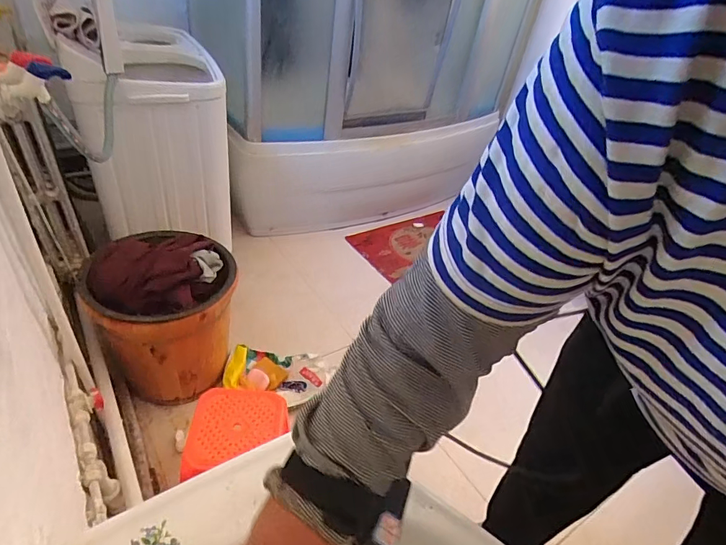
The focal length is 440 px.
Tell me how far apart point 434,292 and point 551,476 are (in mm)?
665

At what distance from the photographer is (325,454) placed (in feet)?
1.068

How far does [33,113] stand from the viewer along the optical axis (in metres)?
0.954

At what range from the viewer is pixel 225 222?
1766mm

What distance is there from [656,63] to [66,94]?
4.190 feet

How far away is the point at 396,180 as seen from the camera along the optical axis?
209.7cm

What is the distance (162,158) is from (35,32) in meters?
0.781

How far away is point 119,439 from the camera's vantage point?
38.11 inches

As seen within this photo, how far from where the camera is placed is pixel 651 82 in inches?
7.51

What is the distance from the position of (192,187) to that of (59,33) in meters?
0.598

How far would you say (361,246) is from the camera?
80.03 inches

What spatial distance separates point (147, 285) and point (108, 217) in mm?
602

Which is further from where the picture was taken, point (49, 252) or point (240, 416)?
point (49, 252)

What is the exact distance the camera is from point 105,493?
0.863m

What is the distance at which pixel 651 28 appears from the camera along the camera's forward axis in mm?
187

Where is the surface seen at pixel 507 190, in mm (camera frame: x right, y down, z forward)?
(81, -46, 254)

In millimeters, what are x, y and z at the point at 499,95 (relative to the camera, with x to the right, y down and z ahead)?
(707, -921, 2356)

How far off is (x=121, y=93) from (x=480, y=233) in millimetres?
1106

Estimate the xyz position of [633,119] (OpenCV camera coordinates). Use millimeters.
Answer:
(116, -66, 199)

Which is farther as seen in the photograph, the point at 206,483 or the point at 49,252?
the point at 49,252

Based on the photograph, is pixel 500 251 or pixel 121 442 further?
pixel 121 442

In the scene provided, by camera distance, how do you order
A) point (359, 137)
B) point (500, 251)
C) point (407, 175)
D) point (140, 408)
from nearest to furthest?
1. point (500, 251)
2. point (140, 408)
3. point (359, 137)
4. point (407, 175)

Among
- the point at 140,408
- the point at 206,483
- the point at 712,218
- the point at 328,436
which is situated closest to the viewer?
the point at 712,218
